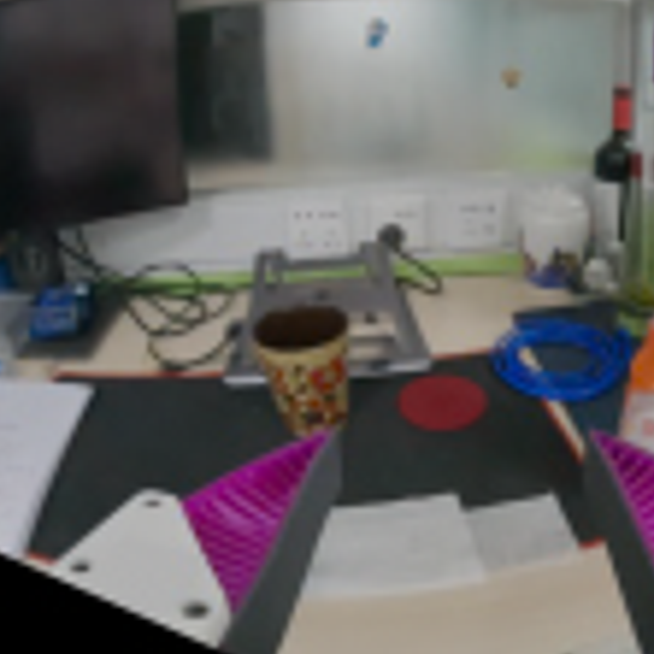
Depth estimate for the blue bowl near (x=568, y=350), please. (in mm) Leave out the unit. 568
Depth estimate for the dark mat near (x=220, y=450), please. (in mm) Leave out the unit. 497
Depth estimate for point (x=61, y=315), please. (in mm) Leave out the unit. 679
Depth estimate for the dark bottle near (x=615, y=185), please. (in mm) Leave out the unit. 620
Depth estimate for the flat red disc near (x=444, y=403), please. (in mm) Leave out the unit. 520
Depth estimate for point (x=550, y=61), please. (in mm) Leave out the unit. 629
